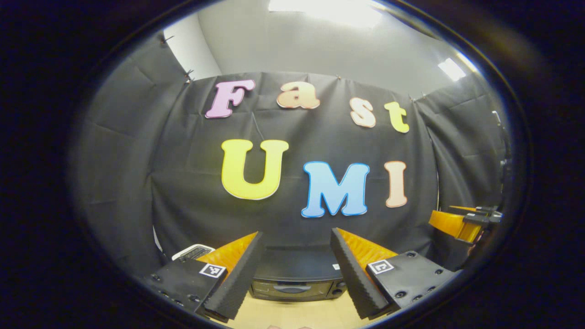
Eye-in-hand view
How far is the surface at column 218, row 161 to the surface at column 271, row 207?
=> 37.8 cm
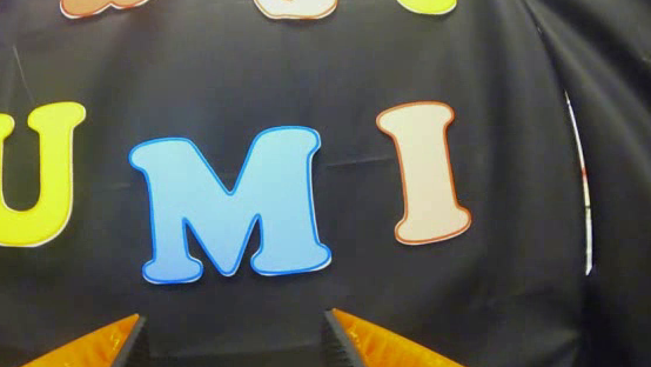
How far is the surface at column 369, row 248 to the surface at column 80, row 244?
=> 55.4 cm
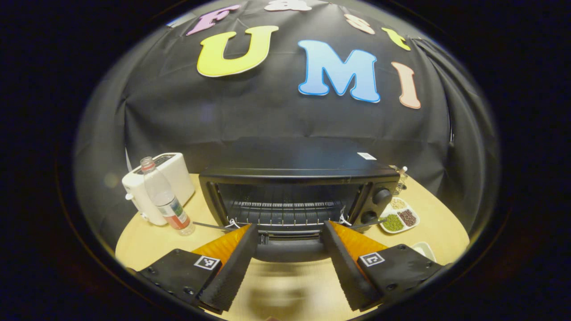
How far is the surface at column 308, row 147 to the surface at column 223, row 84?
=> 41.3 cm
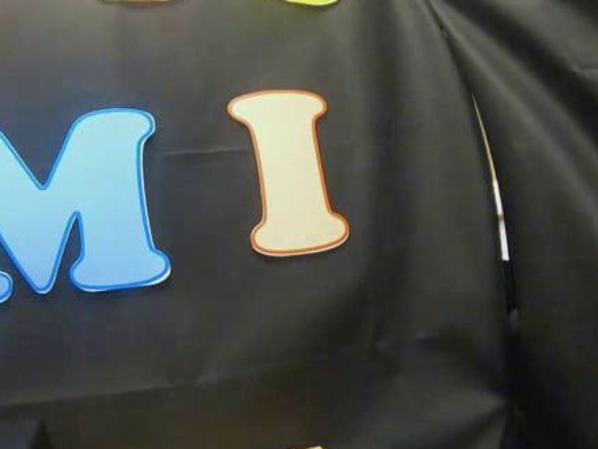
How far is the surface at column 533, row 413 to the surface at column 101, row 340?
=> 84.9 cm
